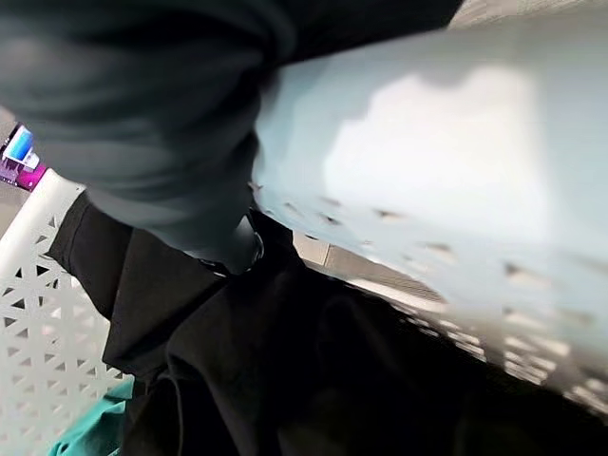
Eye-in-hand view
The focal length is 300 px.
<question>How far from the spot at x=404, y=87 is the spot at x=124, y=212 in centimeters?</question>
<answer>5.8 centimetres</answer>
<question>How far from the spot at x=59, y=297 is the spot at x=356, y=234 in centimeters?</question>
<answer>17.5 centimetres</answer>
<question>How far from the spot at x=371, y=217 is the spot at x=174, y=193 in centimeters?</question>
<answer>4.1 centimetres</answer>
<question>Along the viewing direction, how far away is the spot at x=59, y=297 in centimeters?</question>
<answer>16.6 centimetres</answer>
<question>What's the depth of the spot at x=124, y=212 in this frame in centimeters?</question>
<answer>6.5 centimetres</answer>
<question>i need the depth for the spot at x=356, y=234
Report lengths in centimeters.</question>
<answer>7.0 centimetres</answer>
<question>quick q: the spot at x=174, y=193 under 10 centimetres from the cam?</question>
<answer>yes</answer>
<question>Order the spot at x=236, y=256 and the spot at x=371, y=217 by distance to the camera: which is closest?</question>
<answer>the spot at x=371, y=217</answer>
